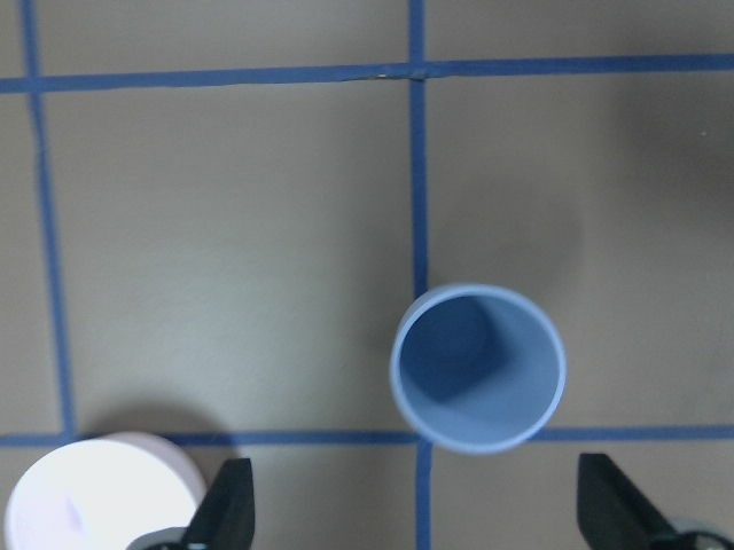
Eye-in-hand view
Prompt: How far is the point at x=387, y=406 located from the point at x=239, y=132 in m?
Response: 0.200 m

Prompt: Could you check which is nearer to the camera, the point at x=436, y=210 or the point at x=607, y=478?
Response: the point at x=607, y=478

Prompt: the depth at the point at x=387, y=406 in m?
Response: 0.350 m

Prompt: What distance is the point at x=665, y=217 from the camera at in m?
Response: 0.332 m

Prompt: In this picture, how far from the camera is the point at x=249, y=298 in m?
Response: 0.346 m

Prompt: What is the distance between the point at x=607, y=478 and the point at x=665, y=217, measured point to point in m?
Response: 0.256 m

